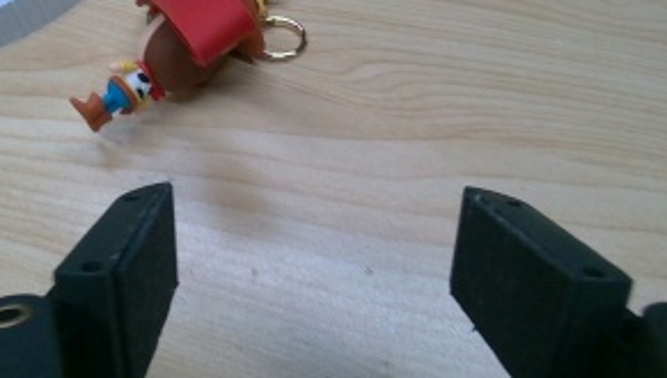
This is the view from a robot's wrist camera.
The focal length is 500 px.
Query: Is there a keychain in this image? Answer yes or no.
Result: yes
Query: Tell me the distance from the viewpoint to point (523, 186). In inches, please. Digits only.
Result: 6.7
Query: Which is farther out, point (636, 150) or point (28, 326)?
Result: point (636, 150)
